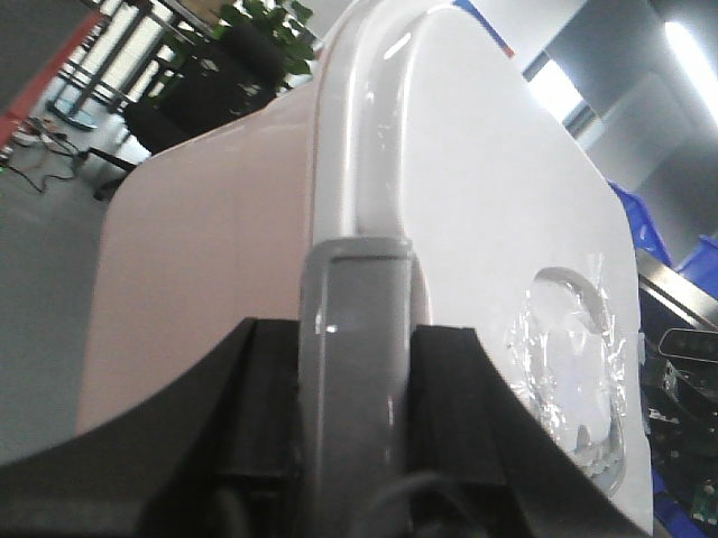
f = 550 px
Prompt: If you measured straight from the white bin located at (203, 248) to the spot at pixel (581, 458) with a ruler, what would you get?
A. 0.035 m
B. 0.102 m
C. 0.060 m
D. 0.174 m
Response: D. 0.174 m

Prompt: If you measured straight from the spot at pixel (249, 493) to the spot at pixel (311, 481) with a ruler, what would you get?
Response: 0.016 m.

Prompt: If you measured straight from the spot at pixel (487, 139) to the spot at pixel (507, 93) with a ruler, what would you get?
A. 0.048 m
B. 0.075 m
C. 0.031 m
Response: C. 0.031 m

Prompt: If you measured straight from the spot at pixel (470, 334) to the spot at pixel (281, 429) with a ruler, what would you get?
A. 0.028 m
B. 0.041 m
C. 0.060 m
Response: B. 0.041 m

Prompt: Quick one: depth of the white bin located at (203, 248)?
A. 0.113 m
B. 0.061 m
C. 0.210 m
D. 0.033 m
Response: C. 0.210 m

Prompt: Estimate the camera's range to the spot at pixel (311, 481).
A. 0.165 m
B. 0.301 m
C. 0.090 m
Response: C. 0.090 m

Prompt: Guess how far the spot at pixel (507, 93) is from the lens.
A. 0.607 m
B. 0.298 m
C. 0.426 m
D. 0.209 m
Response: D. 0.209 m

Prompt: Could you estimate how far the spot at pixel (470, 334) is from the camera?
A. 0.031 m
B. 0.105 m
C. 0.057 m
D. 0.192 m
Response: B. 0.105 m

